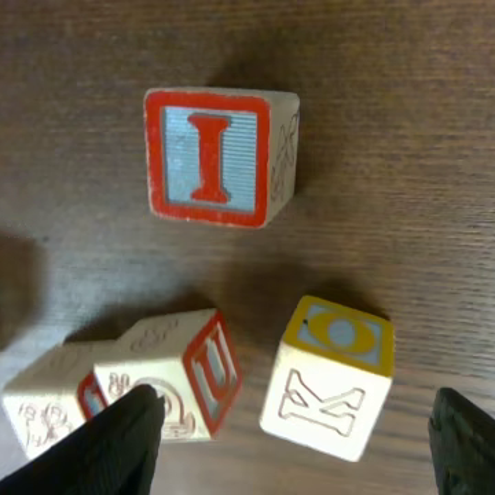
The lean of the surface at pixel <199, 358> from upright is 1 deg.
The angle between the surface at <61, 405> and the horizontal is 5 deg.
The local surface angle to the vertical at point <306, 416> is 88 deg.
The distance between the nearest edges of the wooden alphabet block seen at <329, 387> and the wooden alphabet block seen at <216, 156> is 30 millimeters.
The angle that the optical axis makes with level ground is 63 deg.
